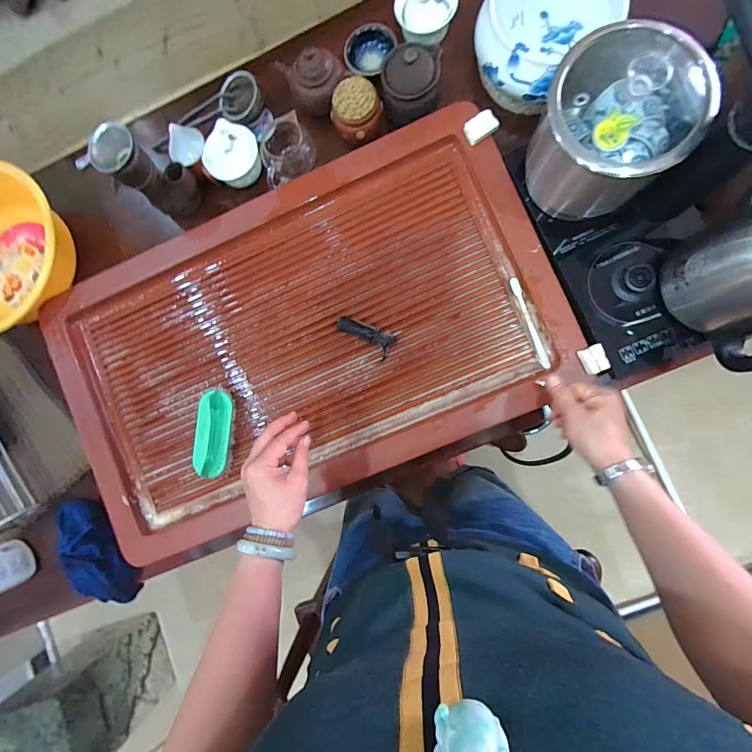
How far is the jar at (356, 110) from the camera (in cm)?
57.6
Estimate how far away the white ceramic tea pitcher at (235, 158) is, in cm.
60.2
